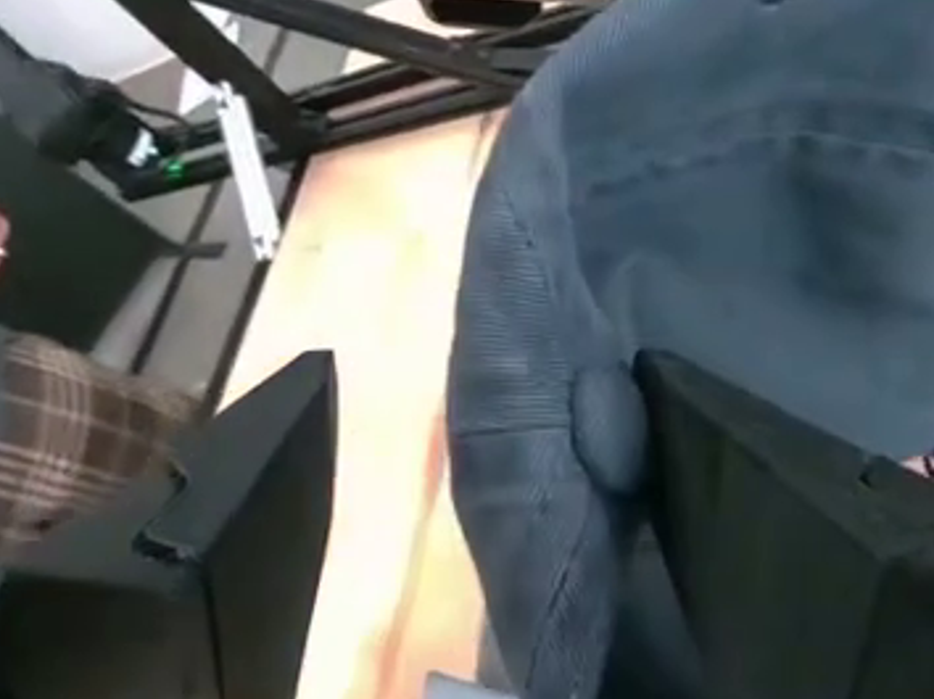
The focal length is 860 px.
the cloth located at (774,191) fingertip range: 2 inches
